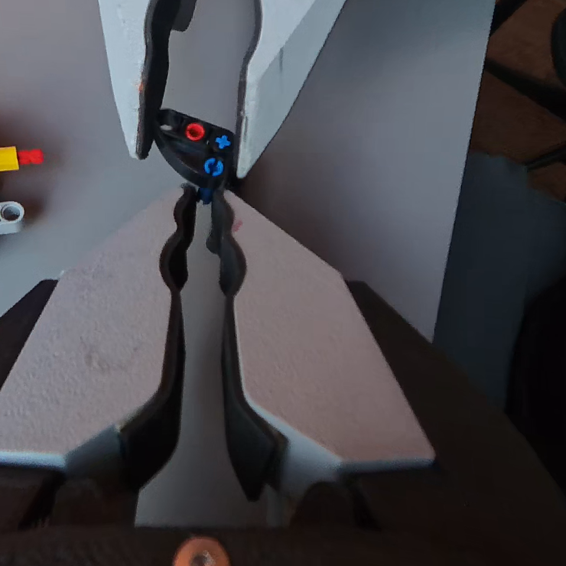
Please report the distance between the lens and point column 272, row 380. Measure in cm.
Answer: 7.7
What's the camera depth reading for point column 34, row 4, in cm?
Answer: 16.8
Between point column 287, row 426 and point column 343, row 186, what's the distance, in cm?
Answer: 14.3
Let me know the depth of point column 303, row 386. Measure in cm.
Answer: 7.7
What distance is point column 287, row 426 from the camera at, in cm?
Answer: 7.1
What's the as-the-crow-flies distance from point column 272, row 380 to point column 34, row 4, in cm?
Answer: 18.6
Which one's further back, point column 69, row 399 or point column 343, row 186?
Answer: point column 343, row 186
How far does point column 311, row 394 lie from the point of view of this shot, in cm?
Answer: 7.7
